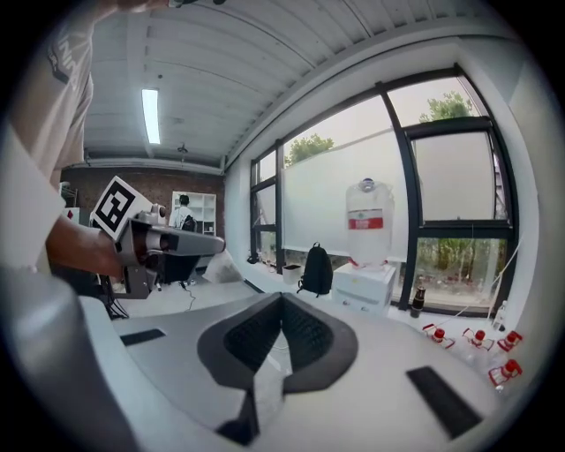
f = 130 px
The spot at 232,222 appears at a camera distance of 2.96 m.
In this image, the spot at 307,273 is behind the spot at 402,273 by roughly 0.47 m.
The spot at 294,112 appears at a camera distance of 1.46 m.
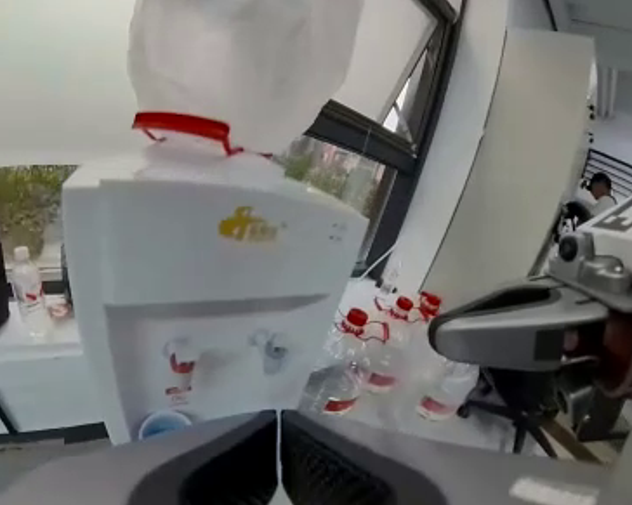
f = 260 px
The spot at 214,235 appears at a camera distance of 0.21 m.
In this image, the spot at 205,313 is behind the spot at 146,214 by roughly 0.07 m.
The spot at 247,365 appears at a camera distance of 0.31 m.
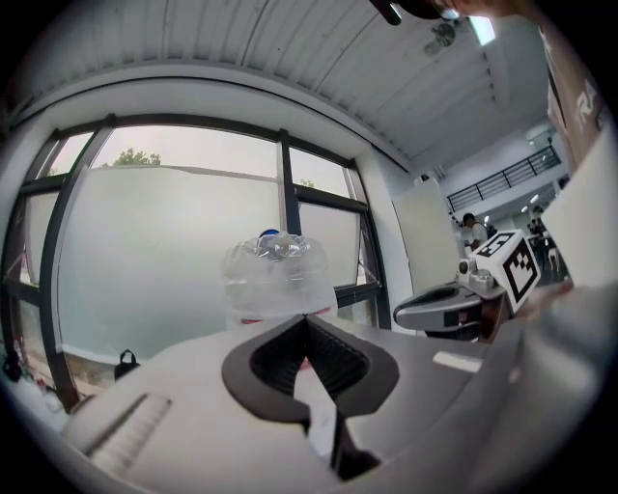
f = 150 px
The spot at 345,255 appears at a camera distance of 1.35 m.
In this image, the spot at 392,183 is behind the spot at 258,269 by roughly 1.21 m.
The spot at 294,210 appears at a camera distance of 0.99 m.
